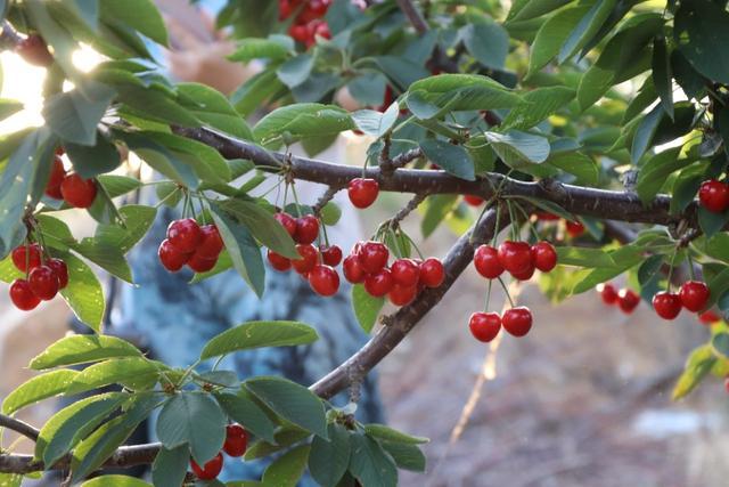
Q1. For this image, determine the depth of the green leaf at 259,337. A rough figure will do. Tell me briefly.
A1. It's about 113 cm away.

Q2. Estimate the distance from the camera to the cluster of red cherries at 37,277. A rough figure will do. Tell me briefly.
A2. Roughly 109 cm.

Q3. how far away is the surface at 623,203 from the camera in this shot
A rough figure will do. Tell me briefly.
A3. Approximately 122 cm.

Q4. depth from camera for the surface at 89,309
A rough figure will do. Tell me briefly.
A4. It's roughly 116 cm from the lens.

